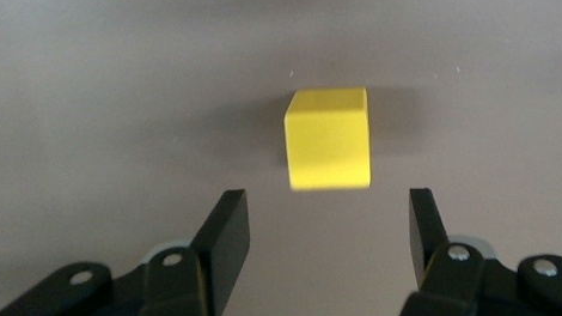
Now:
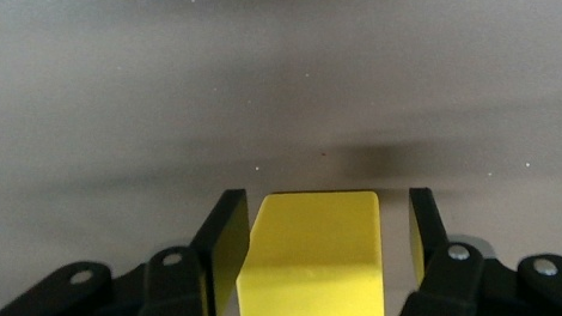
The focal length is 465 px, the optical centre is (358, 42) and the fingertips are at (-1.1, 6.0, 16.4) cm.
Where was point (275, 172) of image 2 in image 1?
[303, 77]
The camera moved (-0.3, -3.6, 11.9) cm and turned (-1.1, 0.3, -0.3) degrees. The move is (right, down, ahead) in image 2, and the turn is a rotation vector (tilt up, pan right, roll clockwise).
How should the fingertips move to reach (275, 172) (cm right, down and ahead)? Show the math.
Same point in image 1: (303, 77)
Lens distortion: small
Without the rotation = (303, 77) rotated by (1.1, -0.3, 0.3) degrees = (300, 68)
Shift in y = 68 - 172 = -104 px
Pixels from centre = 68 - 42 = 26 px
Depth = (focal length * move down - pixels from centre * move ahead) / shift = (465 * (-3.6) - 26 * 11.9) / (-104) = (-1674 - 309.4) / (-104) = -1983.4 / (-104) = 19.1 cm
Right of the camera = (x - centre x) * depth / focal length = (275 - 358) * 19.1 / 465 = -3.4 cm
Down from the camera = (y - centre y) * depth / focal length = (172 - 42) * 19.1 / 465 = 5.3 cm
From the fingertips = (right, down, depth) - fingertips = (-3.4, 5.3, 19.1) - (-1.1, 6.0, 16.4) = (-2.3, -0.7, 2.7) cm
Between the fingers? no
